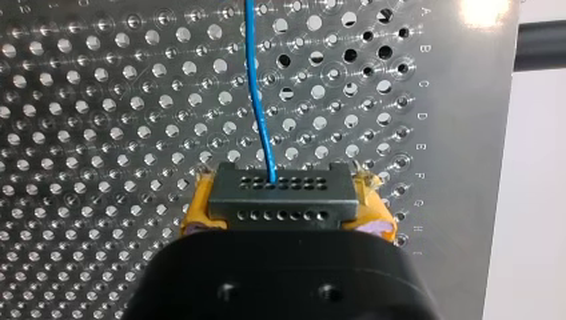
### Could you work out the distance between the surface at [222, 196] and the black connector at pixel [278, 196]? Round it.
Just about 2 cm.

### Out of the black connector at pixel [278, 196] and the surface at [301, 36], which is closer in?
Looks like the black connector at pixel [278, 196].

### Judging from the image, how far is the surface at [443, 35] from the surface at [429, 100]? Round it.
Somewhere around 4 cm.

